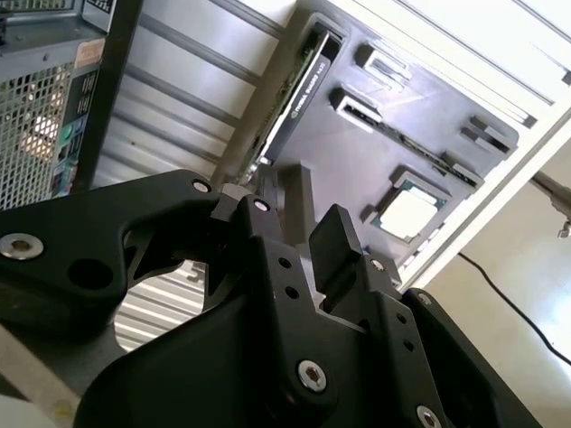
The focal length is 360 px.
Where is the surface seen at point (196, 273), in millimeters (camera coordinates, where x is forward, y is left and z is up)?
(392, 97, -65)

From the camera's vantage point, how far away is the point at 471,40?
26.9 cm

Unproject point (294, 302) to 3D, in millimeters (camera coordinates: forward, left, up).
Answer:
(77, -2, -19)

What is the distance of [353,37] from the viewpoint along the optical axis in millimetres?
263

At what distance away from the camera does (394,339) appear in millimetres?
83

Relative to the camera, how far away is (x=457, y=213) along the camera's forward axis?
13.75 inches

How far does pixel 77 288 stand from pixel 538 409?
2.727 meters

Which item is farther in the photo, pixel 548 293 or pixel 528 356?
pixel 528 356

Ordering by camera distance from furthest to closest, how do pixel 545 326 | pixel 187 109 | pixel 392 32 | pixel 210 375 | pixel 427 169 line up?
pixel 545 326 → pixel 427 169 → pixel 187 109 → pixel 392 32 → pixel 210 375

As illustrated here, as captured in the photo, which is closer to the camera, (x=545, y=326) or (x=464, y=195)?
(x=464, y=195)

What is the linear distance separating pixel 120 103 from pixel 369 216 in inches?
9.34

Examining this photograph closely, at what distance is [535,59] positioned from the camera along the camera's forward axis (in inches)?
10.88

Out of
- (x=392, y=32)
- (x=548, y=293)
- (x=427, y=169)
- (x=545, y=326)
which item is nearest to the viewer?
(x=392, y=32)

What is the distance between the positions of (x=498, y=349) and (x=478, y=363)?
80.47 inches

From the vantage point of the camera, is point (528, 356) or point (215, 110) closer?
point (215, 110)

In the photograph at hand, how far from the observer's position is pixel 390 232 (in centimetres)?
33.7

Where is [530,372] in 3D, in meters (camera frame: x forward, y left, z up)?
(1.853, -1.287, -0.832)

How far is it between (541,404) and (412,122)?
2488 millimetres

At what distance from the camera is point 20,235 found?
6.3 cm

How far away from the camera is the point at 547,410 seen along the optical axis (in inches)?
80.88

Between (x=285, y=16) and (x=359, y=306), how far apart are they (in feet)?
0.770

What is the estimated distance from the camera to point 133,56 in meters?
0.275

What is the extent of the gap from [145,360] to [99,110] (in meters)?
0.271
